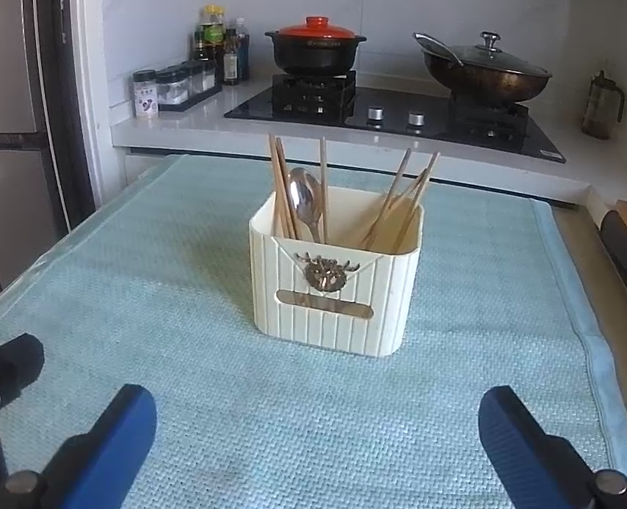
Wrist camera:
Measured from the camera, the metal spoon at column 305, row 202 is 20 in away.
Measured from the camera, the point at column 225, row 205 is 29 in away.
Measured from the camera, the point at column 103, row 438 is 3 in away.
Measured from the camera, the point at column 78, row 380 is 16 in away.
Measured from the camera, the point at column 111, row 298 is 21 in away.
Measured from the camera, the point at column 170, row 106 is 40 in away.
